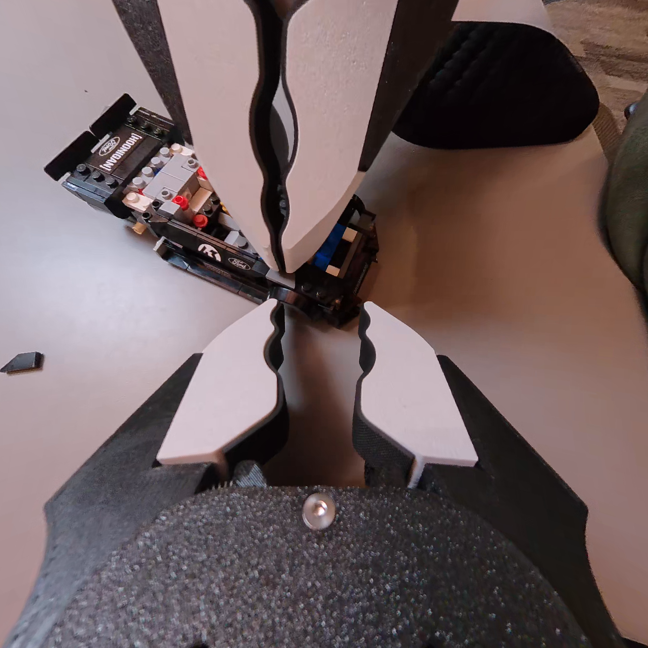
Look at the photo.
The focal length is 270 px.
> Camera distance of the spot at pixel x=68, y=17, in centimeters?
22.0 cm.
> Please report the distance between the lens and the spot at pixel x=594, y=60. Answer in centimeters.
151.0 cm.
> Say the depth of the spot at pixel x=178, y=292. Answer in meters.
0.153 m.
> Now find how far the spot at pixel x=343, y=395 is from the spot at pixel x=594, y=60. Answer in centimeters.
252.0 cm.
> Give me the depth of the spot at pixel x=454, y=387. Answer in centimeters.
8.1 cm.
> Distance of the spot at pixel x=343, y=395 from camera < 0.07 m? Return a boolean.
False
